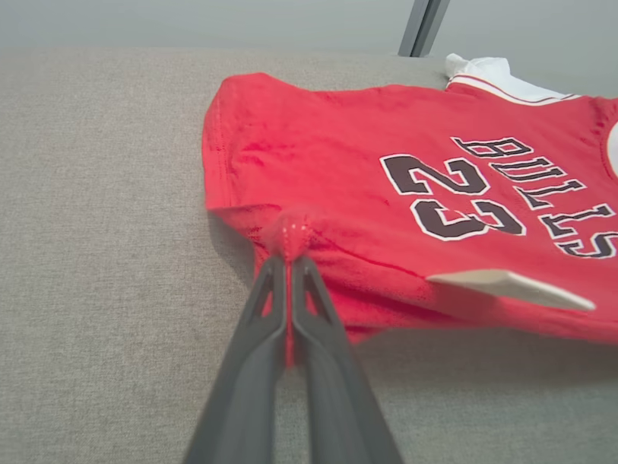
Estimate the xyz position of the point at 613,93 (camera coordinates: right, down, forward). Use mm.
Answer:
(391, -178, 474)

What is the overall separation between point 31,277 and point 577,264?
33.6cm

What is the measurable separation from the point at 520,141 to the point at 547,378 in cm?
21.1

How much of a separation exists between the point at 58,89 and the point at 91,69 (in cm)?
4.6

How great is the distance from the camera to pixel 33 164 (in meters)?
0.268

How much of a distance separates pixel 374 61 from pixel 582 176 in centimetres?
25.0

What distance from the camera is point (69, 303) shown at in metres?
0.208

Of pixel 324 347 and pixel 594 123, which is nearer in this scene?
pixel 324 347

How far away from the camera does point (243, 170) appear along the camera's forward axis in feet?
0.880

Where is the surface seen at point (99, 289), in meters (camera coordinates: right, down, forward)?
(-0.122, 0.034, 0.215)

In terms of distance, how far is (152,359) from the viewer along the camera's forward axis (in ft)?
0.651

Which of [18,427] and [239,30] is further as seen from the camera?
[239,30]

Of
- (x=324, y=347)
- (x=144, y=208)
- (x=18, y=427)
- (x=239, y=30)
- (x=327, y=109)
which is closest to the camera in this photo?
(x=324, y=347)

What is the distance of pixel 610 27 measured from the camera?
75.1 centimetres

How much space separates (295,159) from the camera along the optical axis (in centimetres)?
28.3

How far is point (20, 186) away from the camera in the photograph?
0.253 meters

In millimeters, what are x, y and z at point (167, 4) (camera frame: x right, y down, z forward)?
(-234, -378, 591)

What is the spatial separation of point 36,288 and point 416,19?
0.746m

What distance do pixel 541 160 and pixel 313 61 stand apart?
0.845 feet

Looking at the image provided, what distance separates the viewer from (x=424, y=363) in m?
0.222

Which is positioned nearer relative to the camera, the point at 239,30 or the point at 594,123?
the point at 594,123

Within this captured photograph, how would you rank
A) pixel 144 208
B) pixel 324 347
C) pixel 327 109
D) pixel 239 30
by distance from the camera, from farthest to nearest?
pixel 239 30 > pixel 327 109 > pixel 144 208 > pixel 324 347

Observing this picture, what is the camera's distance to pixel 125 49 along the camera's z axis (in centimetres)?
41.0
